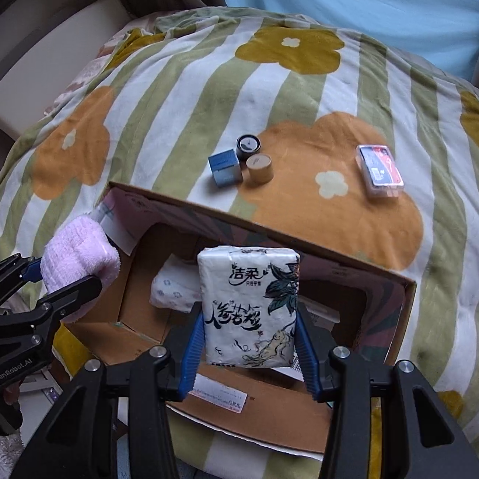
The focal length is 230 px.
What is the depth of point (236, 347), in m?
0.099
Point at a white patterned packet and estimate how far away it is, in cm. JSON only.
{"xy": [174, 291], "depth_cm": 22.2}
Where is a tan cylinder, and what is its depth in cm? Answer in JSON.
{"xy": [260, 168], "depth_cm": 25.8}
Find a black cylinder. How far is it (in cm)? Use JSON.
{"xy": [247, 146], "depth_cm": 27.5}
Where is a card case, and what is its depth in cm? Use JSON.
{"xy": [380, 171], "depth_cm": 24.8}
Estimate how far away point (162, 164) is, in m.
0.277
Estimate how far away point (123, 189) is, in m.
0.202
